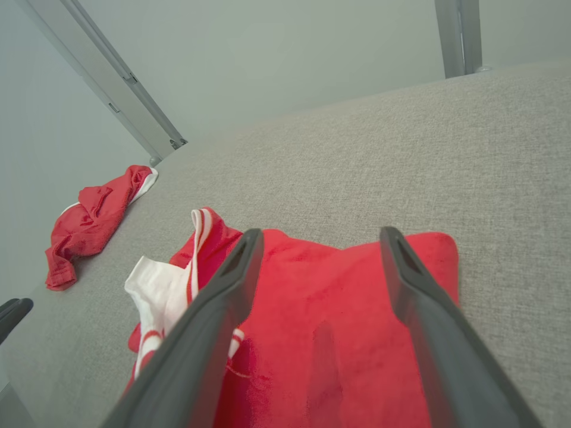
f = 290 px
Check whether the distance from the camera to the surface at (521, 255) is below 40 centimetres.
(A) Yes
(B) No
A
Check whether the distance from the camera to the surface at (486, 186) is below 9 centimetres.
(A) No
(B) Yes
A
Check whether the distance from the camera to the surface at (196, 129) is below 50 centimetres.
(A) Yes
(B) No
B
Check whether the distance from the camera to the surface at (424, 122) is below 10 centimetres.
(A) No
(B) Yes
A
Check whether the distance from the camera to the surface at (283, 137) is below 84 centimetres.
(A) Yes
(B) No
A
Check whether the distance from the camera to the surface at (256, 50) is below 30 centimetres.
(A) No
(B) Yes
A
